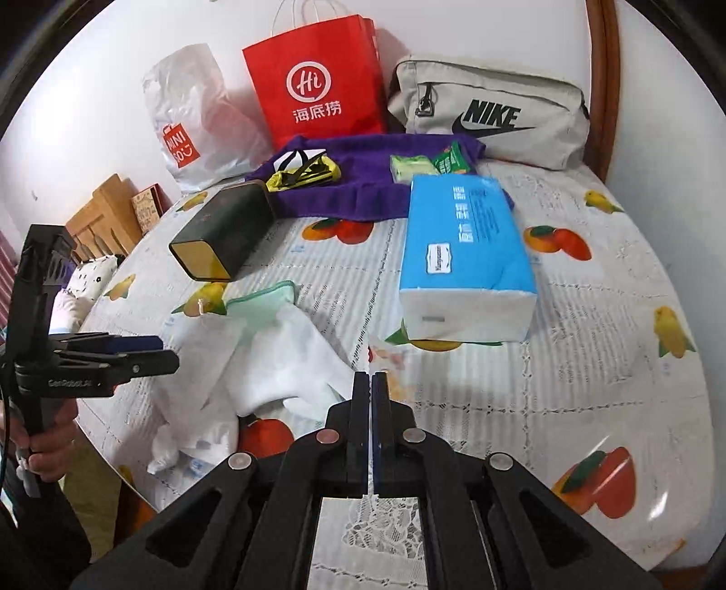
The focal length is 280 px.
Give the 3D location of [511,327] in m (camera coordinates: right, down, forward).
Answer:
(0.097, 0.013, 0.173)

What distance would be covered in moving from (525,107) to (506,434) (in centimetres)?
45.8

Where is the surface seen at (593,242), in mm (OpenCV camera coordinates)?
(257, -76, 237)

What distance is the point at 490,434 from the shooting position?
150 millimetres

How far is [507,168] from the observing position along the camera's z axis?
0.361 m

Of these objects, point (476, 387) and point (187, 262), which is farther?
point (187, 262)

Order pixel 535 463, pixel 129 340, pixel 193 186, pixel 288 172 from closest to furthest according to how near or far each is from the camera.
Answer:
pixel 535 463, pixel 129 340, pixel 288 172, pixel 193 186

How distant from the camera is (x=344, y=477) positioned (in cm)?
6.6

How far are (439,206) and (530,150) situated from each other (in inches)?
12.18

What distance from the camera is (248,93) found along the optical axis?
1.538 feet

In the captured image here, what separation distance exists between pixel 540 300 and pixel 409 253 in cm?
12.5

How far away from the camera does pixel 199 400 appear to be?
0.177m

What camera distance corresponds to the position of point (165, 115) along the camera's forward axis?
336 millimetres

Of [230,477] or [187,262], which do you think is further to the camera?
[187,262]

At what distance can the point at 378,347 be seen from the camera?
20.3 centimetres

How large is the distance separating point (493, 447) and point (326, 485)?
0.124 metres

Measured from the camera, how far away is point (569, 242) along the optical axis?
242 millimetres

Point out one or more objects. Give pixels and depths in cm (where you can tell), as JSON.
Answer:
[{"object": "purple towel", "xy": [363, 182]}, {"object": "blue tissue pack", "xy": [463, 254], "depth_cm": 16.9}, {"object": "red paper bag", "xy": [318, 86], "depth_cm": 37.9}, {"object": "white MINISO bag", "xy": [195, 123], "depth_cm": 36.1}, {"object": "grey Nike pouch", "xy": [490, 114], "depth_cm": 33.1}]
